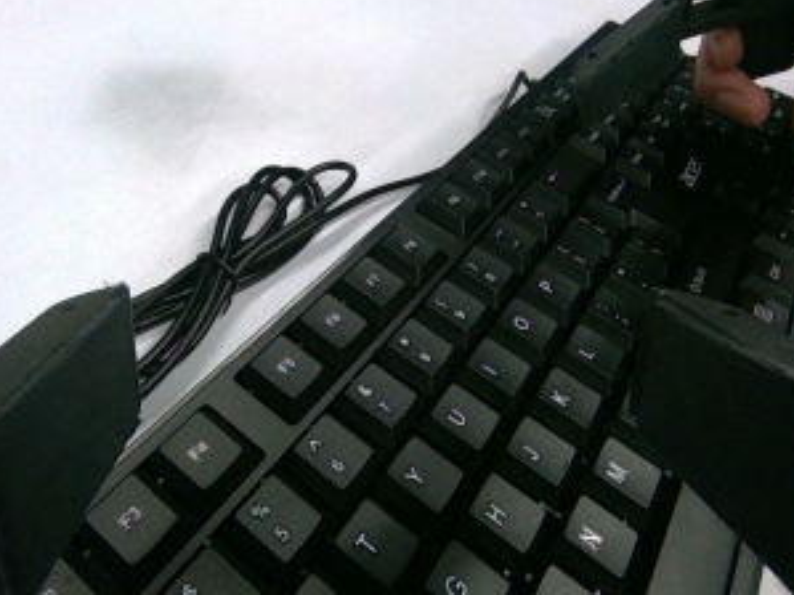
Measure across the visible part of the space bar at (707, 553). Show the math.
Physical span ~ 1.7 cm
Endpoints: (664, 539), (735, 563)
Span in the image = sqrt((735 - 664)**2 + (563 - 539)**2) = 75 px
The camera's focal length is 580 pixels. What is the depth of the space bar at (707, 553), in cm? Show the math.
Depth = focal length * physical span / span in the image = 580 * 1.7 / 75 = 13.1 cm
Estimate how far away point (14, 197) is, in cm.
20.0
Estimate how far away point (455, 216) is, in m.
0.188
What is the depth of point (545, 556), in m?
0.127
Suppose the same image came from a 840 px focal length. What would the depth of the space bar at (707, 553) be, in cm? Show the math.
Depth = focal length * physical span / span in the image = 840 * 1.7 / 75 = 19.0 cm
